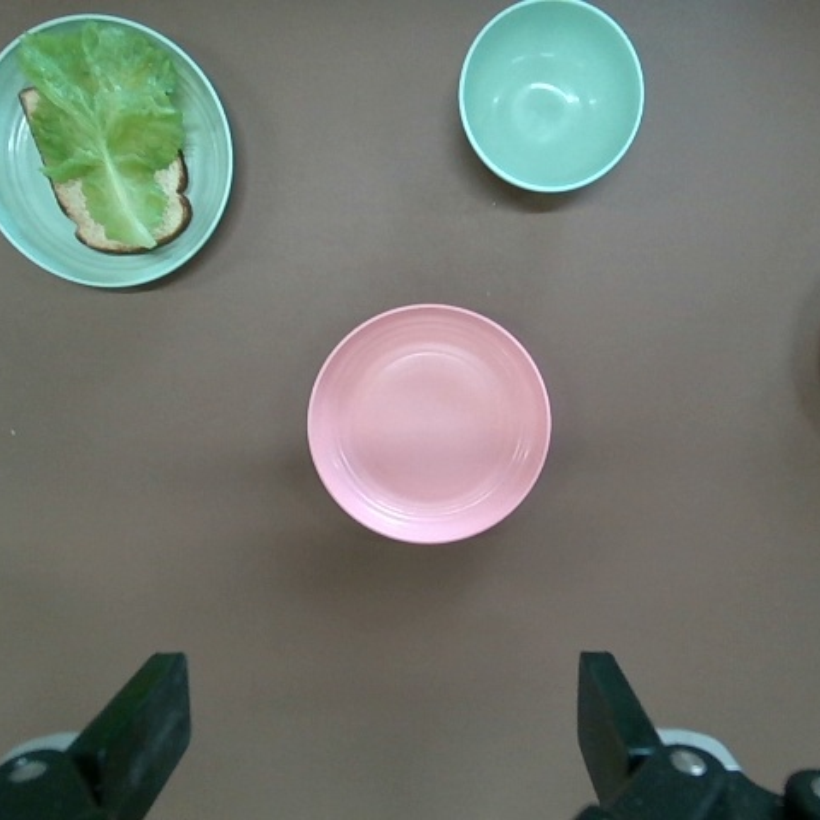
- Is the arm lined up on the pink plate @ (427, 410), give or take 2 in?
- yes
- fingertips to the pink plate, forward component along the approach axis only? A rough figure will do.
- roughly 16 in
